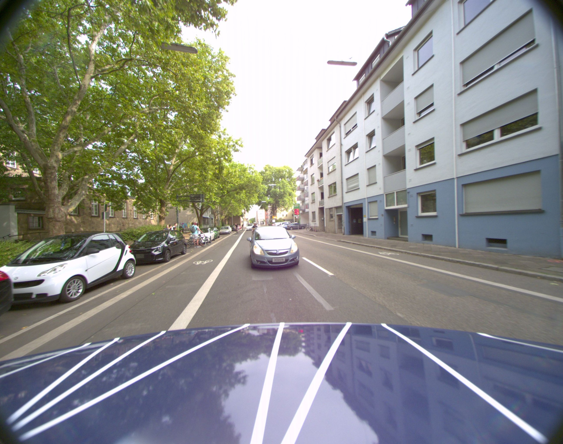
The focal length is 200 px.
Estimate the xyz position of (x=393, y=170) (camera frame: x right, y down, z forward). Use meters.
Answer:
(8.11, -3.91, 14.51)

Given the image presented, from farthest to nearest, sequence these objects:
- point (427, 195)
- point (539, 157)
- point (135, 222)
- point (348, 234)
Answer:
point (135, 222) → point (348, 234) → point (427, 195) → point (539, 157)

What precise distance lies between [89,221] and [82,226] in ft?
4.99

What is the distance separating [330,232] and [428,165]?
566 inches

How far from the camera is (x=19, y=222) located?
19932 millimetres

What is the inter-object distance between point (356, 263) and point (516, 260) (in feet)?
18.2

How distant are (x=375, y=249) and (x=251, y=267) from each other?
8.29 meters

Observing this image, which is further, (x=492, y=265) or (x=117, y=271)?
(x=492, y=265)

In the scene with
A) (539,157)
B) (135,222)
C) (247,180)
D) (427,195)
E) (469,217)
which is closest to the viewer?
(539,157)

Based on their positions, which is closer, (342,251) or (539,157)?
(539,157)

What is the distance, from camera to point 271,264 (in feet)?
20.3

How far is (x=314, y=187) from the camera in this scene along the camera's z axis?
29822 mm

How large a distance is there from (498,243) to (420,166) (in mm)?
5360

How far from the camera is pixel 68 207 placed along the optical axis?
30.7 feet

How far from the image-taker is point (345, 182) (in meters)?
20.0

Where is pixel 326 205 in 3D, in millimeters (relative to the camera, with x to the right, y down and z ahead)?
(5607, -2370, 25148)

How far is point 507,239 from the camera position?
24.6ft

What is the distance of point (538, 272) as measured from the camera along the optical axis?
5.62m

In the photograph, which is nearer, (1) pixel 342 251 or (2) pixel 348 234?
(1) pixel 342 251

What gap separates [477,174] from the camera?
8.38 m

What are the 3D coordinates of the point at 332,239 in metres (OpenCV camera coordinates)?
(4.80, 1.45, 18.88)

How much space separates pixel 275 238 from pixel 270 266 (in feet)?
7.46

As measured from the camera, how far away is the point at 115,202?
29837 millimetres
